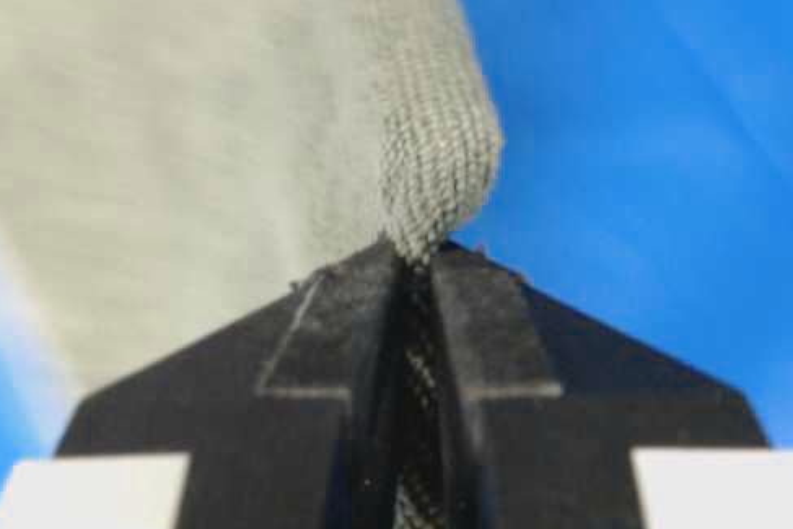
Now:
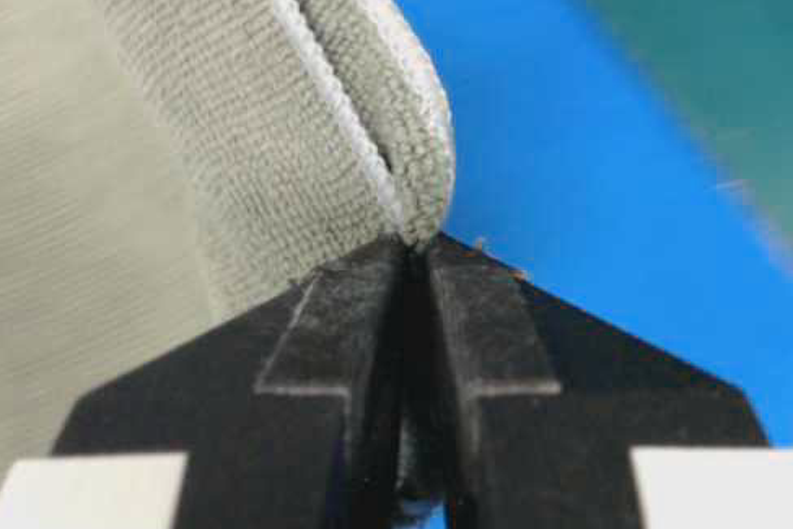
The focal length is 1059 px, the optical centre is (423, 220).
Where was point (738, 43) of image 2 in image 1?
out of view
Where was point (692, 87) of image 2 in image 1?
out of view
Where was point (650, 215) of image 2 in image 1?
out of view
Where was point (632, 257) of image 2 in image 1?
out of view
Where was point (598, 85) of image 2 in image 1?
out of view
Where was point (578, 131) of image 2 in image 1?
out of view
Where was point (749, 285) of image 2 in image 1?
out of view
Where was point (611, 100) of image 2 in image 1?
out of view
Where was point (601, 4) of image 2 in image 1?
out of view
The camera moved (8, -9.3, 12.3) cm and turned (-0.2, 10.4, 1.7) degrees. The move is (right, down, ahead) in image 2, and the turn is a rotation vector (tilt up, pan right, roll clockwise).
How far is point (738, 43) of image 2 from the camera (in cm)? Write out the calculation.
Match in image 1: out of view, so can't triangulate
Depth ≈ 27.2 cm
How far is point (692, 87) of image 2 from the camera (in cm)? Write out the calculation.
Match in image 1: out of view, so can't triangulate
Depth ≈ 27.3 cm
